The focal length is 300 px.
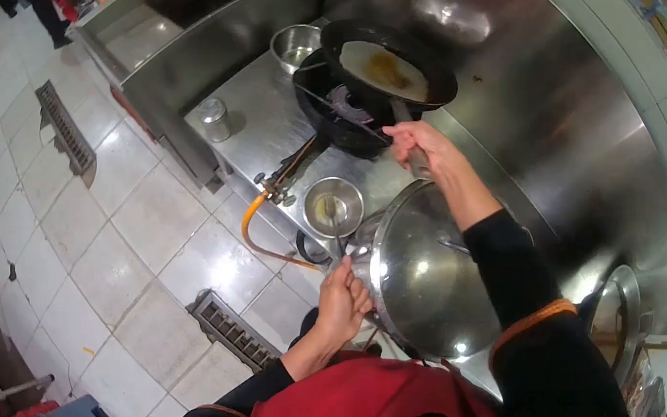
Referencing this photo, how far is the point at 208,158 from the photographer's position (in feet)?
3.335

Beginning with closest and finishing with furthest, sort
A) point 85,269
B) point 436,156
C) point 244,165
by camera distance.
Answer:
point 436,156, point 244,165, point 85,269

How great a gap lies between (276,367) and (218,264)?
976 millimetres

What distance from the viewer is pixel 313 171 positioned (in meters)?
0.721

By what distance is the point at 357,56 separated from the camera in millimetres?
618

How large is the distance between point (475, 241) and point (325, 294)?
206 millimetres

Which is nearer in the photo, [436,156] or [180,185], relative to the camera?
[436,156]

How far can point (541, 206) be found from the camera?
2.743 feet

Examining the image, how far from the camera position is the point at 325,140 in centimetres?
67.3

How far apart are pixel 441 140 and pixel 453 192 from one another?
74 mm

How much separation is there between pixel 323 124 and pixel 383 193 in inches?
8.56

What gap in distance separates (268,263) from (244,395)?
37.80 inches

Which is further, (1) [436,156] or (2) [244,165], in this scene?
(2) [244,165]

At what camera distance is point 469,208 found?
1.097 ft

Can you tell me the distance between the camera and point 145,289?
1151 mm

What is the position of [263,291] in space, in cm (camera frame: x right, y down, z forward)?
(-30.7, 36.6, 125.9)

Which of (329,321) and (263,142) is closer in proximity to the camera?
(329,321)

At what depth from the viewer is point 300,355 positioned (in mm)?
352

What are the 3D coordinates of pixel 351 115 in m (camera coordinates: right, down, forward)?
(0.044, -0.222, 0.690)

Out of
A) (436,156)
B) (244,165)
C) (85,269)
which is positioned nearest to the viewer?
(436,156)

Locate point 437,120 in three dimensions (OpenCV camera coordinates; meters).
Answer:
(0.298, -0.251, 0.798)

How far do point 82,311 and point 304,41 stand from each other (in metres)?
1.559

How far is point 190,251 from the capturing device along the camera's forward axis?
1.230 metres
